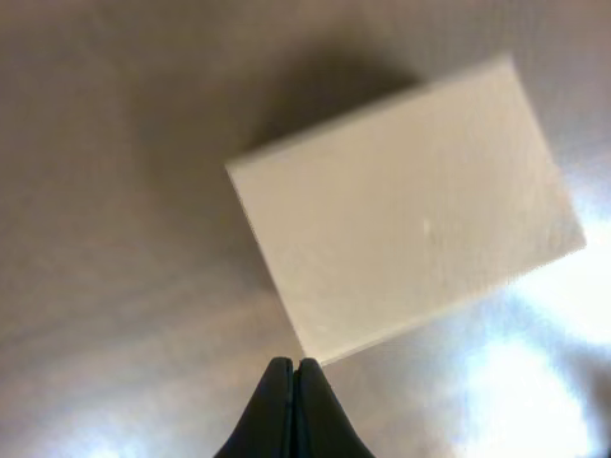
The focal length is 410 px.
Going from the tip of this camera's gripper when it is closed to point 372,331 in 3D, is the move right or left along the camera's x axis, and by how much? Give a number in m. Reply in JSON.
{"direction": "right", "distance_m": 0.045}

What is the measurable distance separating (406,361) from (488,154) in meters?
0.222

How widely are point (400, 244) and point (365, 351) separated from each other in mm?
164

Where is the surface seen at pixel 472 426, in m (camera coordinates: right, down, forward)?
(0.169, 0.200, 0.416)

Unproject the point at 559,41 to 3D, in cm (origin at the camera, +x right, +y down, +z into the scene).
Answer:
(22.5, -16.7, 36.5)

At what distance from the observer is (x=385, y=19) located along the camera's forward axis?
347 millimetres

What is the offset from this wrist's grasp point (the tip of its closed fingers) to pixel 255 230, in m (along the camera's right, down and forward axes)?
(-0.030, -0.033, 0.164)

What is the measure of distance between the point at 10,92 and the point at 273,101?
0.208 m

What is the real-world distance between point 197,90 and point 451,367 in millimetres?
345

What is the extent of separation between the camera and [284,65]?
344 mm

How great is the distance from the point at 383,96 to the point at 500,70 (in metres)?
0.113

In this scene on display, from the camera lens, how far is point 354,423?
1.314ft

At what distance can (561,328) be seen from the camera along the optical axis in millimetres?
409

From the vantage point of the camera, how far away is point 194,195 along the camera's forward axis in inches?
13.83

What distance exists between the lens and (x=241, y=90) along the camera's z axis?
1.125ft

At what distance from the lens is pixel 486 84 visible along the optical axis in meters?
0.258

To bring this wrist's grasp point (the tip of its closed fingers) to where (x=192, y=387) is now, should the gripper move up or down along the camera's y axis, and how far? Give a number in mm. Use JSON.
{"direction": "down", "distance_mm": 111}

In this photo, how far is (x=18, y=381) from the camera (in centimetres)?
35.9

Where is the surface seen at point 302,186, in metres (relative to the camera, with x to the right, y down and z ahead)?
(-0.002, -0.026, 0.258)

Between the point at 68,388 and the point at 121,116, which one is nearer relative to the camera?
the point at 121,116

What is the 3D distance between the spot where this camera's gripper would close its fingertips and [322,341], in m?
0.182

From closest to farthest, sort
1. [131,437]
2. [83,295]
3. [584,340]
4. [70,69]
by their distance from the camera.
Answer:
[70,69], [83,295], [131,437], [584,340]

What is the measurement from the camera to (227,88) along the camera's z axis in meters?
0.341

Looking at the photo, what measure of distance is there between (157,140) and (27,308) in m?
0.183

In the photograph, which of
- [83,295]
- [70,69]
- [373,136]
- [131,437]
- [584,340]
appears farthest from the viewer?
[584,340]

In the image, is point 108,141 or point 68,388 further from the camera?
point 68,388
